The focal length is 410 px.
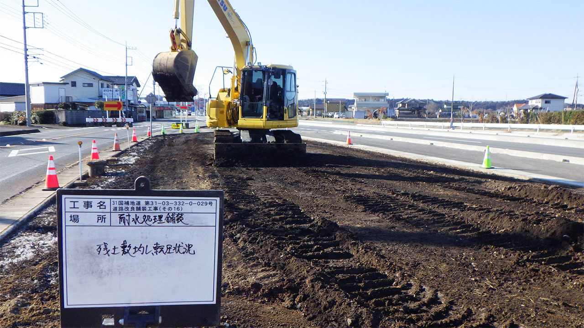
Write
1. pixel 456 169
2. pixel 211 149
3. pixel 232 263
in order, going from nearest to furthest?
pixel 232 263 → pixel 456 169 → pixel 211 149

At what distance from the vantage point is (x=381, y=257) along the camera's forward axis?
4809mm

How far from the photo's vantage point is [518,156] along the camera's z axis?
659 inches

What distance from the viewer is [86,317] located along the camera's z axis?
2.35 metres

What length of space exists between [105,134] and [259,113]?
19.2 metres

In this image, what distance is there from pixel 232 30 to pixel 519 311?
13.4m

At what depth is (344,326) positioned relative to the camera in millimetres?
3289

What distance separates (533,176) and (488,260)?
301 inches

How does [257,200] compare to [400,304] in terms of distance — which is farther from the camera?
[257,200]

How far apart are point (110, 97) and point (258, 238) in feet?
211

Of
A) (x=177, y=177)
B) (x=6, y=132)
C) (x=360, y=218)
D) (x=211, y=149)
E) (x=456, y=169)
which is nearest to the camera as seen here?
(x=360, y=218)

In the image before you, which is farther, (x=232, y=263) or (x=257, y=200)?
(x=257, y=200)

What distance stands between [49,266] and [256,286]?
7.84 ft

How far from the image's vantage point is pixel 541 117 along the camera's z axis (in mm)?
44688

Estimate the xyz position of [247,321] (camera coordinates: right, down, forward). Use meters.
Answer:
(-0.37, 1.30, 3.36)

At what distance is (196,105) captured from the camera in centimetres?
5391

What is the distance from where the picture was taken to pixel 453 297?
150 inches

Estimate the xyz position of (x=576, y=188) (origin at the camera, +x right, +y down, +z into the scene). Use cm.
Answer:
(677, 58, 970)

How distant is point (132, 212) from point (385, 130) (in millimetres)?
39581

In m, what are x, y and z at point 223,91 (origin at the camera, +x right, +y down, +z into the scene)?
(-2.57, -2.73, 15.35)

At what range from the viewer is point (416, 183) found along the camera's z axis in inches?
388

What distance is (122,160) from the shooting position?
1410 cm

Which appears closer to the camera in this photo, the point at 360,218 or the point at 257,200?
the point at 360,218
